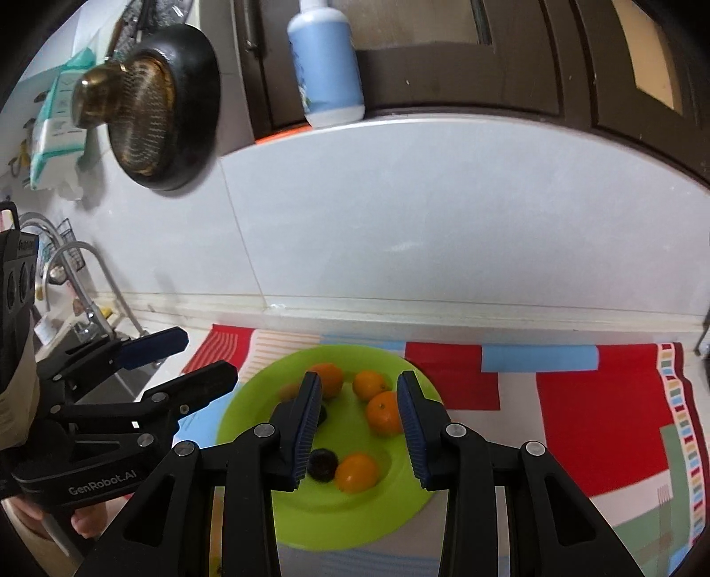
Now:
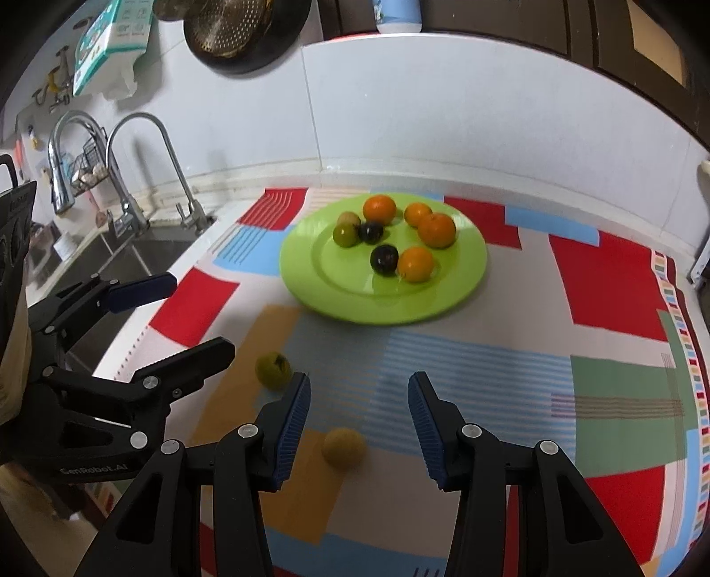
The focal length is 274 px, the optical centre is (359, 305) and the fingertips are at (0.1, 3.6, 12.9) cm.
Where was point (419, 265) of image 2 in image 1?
[360, 478]
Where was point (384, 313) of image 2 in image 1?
[320, 534]
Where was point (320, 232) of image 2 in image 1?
[263, 399]
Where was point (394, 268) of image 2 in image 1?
[332, 479]
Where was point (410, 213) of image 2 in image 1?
[359, 385]
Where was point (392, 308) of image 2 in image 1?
[330, 527]
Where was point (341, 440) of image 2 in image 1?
out of view
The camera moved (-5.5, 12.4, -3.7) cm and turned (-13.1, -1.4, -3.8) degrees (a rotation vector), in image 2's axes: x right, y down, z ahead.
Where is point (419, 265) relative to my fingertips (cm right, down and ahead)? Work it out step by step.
In image 1: (360, 478)
Lens distortion: too large to triangulate
Estimated depth ≈ 23.6 cm
Right of the camera = (x − centre x) × depth / focal length = (419 − 359) × 23.6 / 274 = 5.2 cm
Down from the camera = (y − centre y) × depth / focal length = (265 − 305) × 23.6 / 274 = -3.4 cm
Offset = (right, down, depth) − fingertips = (5.2, -3.4, 23.6) − (0.1, 3.6, 12.9) = (5.1, -7.0, 10.7) cm
Between the fingers? no
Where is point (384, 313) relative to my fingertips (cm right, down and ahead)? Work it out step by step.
In image 1: (320, 534)
Lens distortion: too large to triangulate
Estimated depth ≈ 22.0 cm
Right of the camera = (x − centre x) × depth / focal length = (384 − 359) × 22.0 / 274 = 2.0 cm
Down from the camera = (y − centre y) × depth / focal length = (313 − 305) × 22.0 / 274 = 0.6 cm
Offset = (right, down, depth) − fingertips = (2.0, 0.6, 22.0) − (0.1, 3.6, 12.9) = (1.9, -3.0, 9.1) cm
Between the fingers? no
